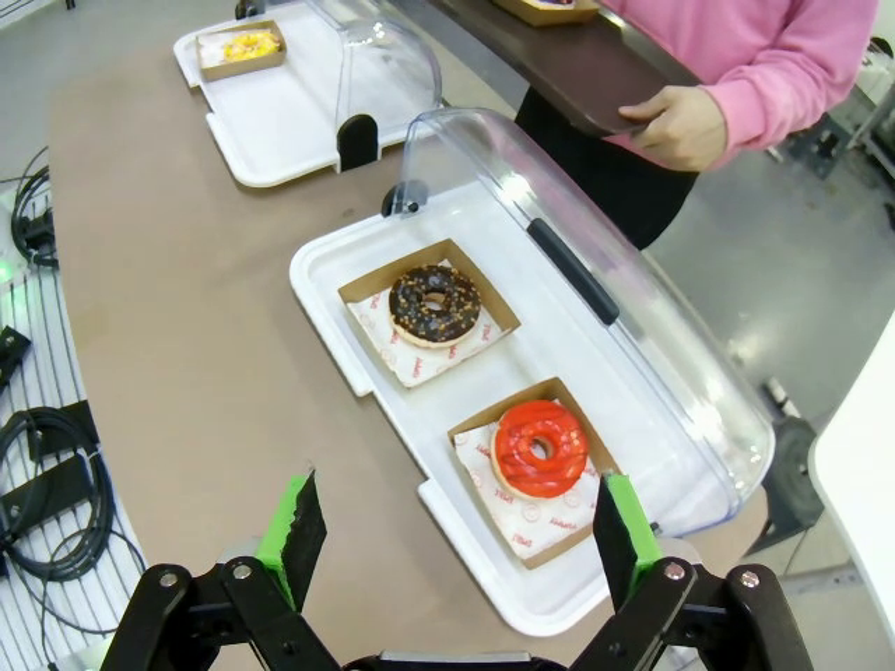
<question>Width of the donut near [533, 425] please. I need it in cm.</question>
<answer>Approximately 9.1 centimetres</answer>
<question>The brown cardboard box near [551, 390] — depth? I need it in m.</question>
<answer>Approximately 0.487 metres</answer>
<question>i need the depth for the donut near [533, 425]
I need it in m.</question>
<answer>Approximately 0.455 metres</answer>
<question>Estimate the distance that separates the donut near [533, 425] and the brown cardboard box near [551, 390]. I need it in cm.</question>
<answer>Approximately 4.9 centimetres</answer>
